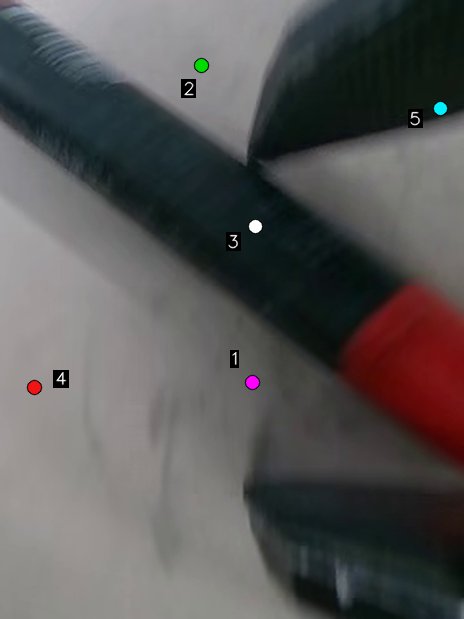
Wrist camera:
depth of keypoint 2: 4.6in.
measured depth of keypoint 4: 4.4in.
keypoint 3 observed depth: 3.8in.
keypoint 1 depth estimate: 4.0in.
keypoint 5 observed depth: 3.3in.
